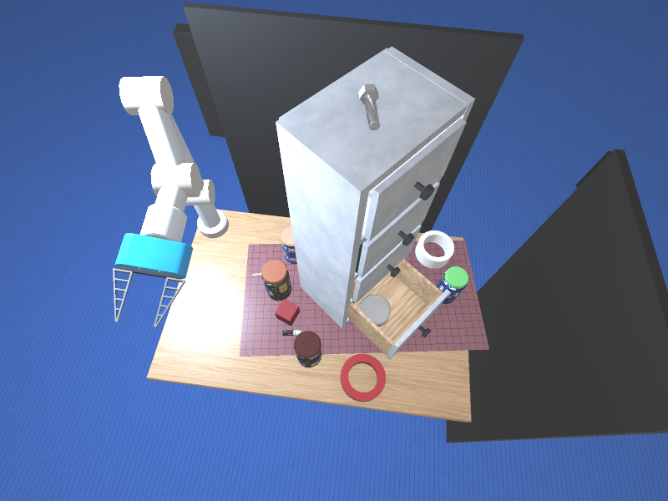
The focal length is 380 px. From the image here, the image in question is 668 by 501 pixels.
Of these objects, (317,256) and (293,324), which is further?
(293,324)

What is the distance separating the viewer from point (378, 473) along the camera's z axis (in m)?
1.669

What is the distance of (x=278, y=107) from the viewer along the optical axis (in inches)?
47.73

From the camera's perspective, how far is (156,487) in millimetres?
1629

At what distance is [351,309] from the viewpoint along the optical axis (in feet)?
3.177

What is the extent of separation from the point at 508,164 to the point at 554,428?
1975 millimetres

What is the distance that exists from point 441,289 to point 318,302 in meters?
0.338

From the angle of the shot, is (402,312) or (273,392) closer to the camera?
(273,392)

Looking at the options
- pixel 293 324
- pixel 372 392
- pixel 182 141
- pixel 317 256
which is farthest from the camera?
pixel 293 324

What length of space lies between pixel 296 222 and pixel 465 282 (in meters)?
0.488

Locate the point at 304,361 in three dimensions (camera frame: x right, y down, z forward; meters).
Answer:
(-0.073, 0.274, 0.933)

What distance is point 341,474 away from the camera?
1.665 meters

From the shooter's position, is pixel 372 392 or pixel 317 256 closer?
pixel 317 256

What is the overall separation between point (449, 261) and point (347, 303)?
42.2 centimetres

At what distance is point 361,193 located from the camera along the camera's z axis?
0.497 meters

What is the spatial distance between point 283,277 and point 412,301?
0.371m

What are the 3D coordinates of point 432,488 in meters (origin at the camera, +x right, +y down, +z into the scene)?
(0.426, 1.035, 1.647)

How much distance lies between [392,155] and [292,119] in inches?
6.10

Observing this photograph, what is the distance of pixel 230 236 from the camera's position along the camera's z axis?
117.6 centimetres

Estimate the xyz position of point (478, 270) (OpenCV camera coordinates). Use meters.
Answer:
(0.816, 0.115, 2.137)

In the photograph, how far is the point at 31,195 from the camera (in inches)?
90.93

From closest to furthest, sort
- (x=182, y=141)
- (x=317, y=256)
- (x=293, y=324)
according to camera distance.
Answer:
1. (x=317, y=256)
2. (x=182, y=141)
3. (x=293, y=324)

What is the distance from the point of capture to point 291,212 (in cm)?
74.3
